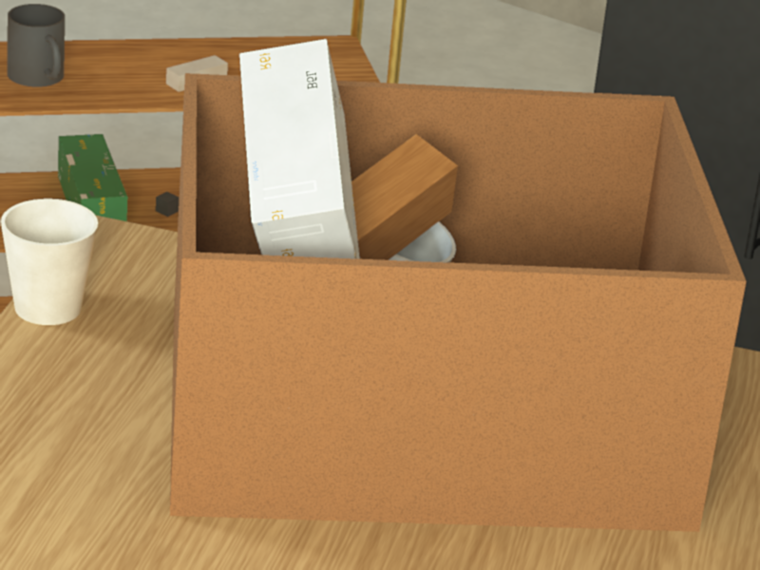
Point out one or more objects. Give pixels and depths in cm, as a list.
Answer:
- block [402,198]: 182.3 cm
- cup [48,257]: 193.2 cm

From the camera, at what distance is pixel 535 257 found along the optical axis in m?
2.00

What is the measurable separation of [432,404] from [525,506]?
11.8cm

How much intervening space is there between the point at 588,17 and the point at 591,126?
2793 millimetres

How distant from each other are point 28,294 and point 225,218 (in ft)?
0.57

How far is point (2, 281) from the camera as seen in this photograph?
3.68m

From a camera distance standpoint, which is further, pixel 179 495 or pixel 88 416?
pixel 88 416

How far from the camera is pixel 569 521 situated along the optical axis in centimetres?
178.5

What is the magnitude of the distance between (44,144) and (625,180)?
2260mm

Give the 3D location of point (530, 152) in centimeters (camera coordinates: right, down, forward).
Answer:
(12.4, -10.9, 195.3)

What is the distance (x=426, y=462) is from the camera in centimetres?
174.9

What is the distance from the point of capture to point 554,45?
4.63 meters

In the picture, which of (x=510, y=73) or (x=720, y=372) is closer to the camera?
(x=720, y=372)

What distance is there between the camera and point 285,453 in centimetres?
173.7

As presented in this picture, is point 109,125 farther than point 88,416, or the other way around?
point 109,125

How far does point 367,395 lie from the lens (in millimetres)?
1716

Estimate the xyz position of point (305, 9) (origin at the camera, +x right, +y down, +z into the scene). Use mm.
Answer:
(-147, -544, 4680)

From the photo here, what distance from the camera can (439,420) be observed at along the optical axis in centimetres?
173.1
